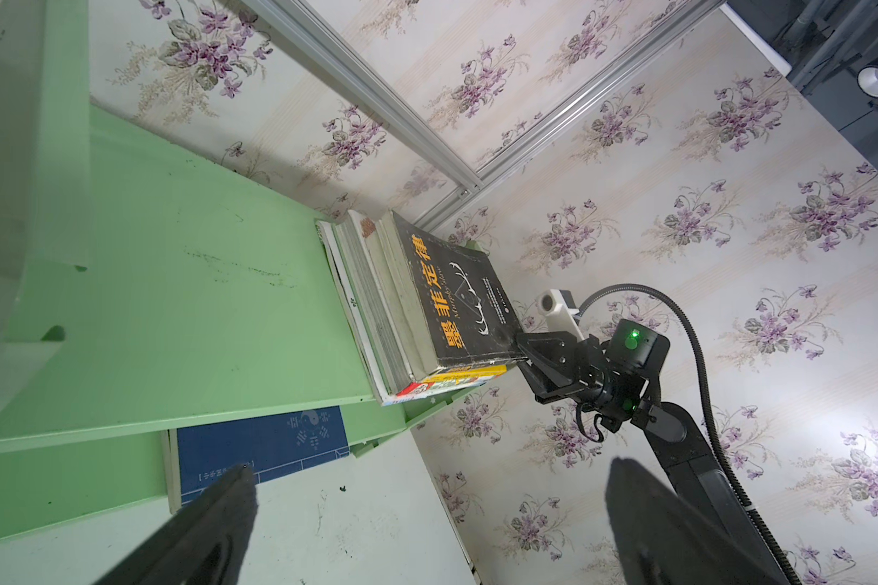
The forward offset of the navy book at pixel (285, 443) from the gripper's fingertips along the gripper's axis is 19 cm.
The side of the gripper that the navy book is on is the left.
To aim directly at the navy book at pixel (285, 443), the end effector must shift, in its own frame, down.
